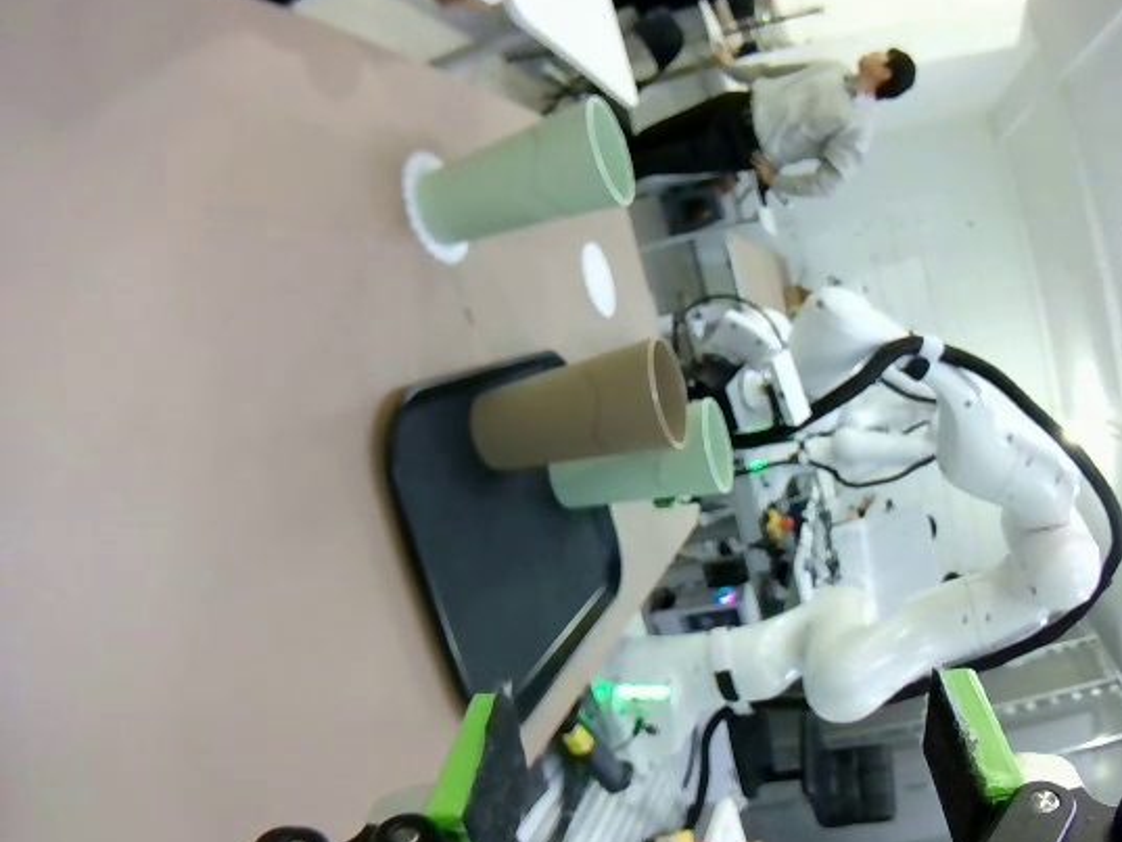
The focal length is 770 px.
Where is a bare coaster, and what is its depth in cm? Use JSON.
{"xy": [600, 281], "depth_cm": 96.6}
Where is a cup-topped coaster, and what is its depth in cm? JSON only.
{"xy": [414, 174], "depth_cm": 57.3}
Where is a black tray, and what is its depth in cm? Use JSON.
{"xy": [485, 556], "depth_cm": 57.7}
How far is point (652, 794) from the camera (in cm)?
114.0
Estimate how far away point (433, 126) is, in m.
0.617
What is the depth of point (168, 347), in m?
0.324
